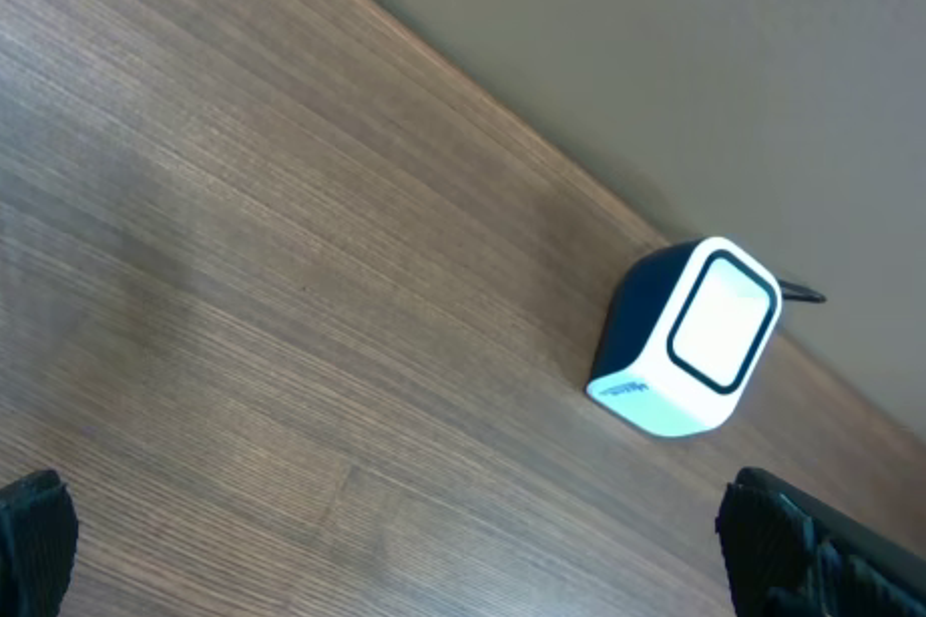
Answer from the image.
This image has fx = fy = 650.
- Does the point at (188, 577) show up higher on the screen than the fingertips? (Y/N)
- N
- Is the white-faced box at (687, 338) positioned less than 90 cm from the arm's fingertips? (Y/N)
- Y
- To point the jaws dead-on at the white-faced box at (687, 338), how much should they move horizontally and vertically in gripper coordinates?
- right by 18.8 cm, down by 15.2 cm
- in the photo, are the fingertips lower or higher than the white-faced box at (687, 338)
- lower
